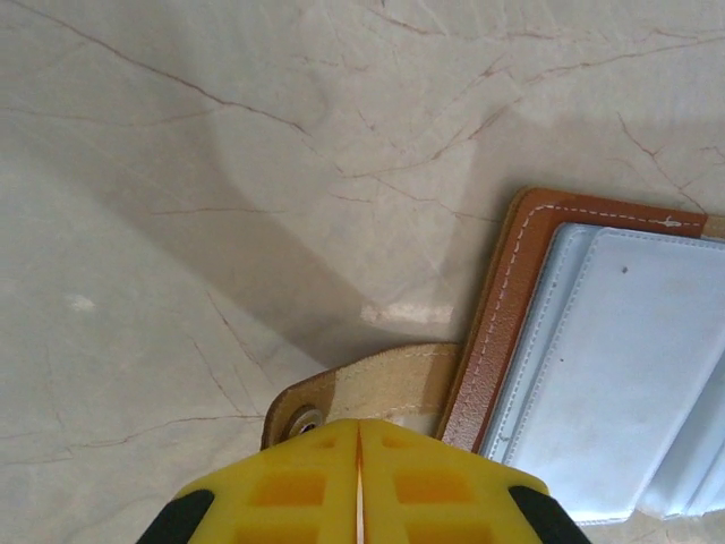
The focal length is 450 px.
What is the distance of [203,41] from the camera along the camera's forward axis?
0.242 ft

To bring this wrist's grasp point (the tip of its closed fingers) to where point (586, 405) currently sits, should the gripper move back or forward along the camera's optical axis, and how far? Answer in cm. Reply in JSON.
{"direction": "forward", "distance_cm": 2.8}

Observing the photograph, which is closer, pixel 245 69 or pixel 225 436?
pixel 245 69

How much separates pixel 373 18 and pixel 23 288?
0.081 metres

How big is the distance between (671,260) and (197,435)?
0.122 m

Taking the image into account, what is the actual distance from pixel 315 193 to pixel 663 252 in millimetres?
85

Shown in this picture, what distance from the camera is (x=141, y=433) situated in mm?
100

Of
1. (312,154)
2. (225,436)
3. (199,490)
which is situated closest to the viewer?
(199,490)

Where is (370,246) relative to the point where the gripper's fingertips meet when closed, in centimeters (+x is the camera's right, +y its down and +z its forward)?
(0.2, -4.1, 0.4)

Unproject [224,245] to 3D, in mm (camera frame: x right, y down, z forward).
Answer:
(-26, -6, 88)

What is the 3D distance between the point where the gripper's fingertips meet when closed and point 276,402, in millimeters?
19

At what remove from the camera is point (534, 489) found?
6.2 centimetres

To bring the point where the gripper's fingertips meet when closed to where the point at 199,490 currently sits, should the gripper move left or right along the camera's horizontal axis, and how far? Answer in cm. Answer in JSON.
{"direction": "left", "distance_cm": 2.3}

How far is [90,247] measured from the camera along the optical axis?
3.23 inches

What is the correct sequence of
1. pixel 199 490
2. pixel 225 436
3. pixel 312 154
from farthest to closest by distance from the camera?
pixel 225 436 → pixel 312 154 → pixel 199 490

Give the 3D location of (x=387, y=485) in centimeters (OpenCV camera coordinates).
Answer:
(0.5, 3.1, 6.4)

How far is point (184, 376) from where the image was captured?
0.097 m

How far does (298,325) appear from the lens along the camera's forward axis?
0.100 m

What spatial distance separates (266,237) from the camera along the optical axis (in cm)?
9.0

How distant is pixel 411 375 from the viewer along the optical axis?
0.111 metres

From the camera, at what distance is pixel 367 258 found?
97 mm

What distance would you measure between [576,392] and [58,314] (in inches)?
4.87

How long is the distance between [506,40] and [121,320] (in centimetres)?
9.4

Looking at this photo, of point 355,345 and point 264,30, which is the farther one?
point 355,345

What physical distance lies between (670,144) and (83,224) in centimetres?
12.9

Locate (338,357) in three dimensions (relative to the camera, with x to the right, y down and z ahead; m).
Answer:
(-0.004, 0.020, 0.106)
